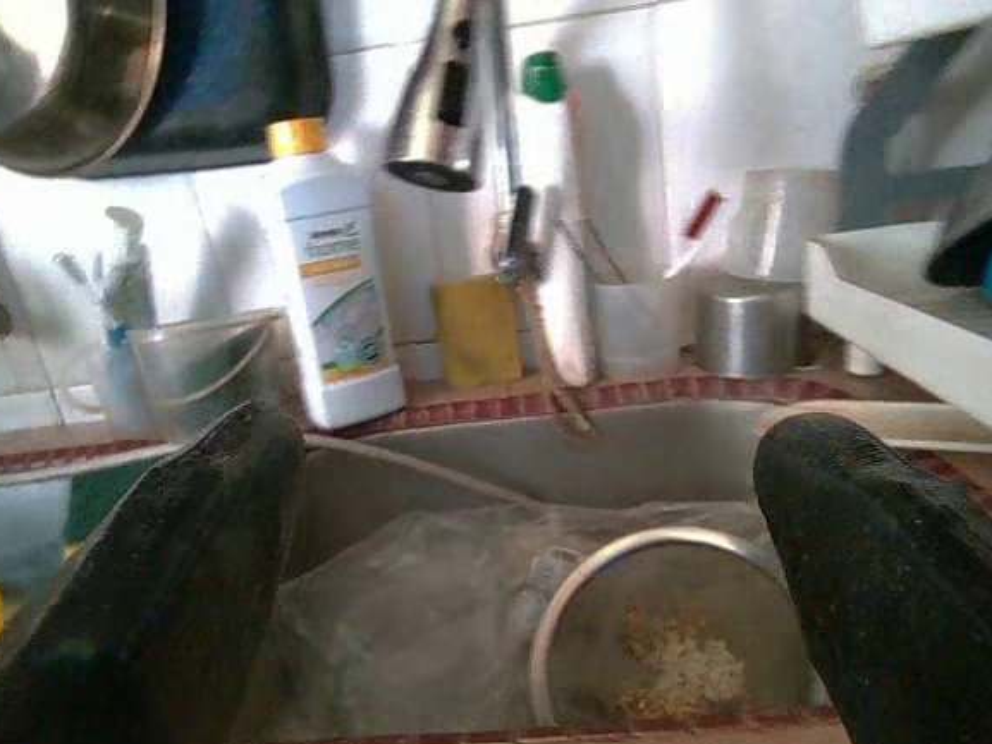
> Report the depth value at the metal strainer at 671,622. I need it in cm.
46.9
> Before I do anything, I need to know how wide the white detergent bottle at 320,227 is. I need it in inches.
2.6
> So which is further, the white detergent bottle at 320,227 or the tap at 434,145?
white detergent bottle
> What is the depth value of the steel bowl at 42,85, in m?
0.477
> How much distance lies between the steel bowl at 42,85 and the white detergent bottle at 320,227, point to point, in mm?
211
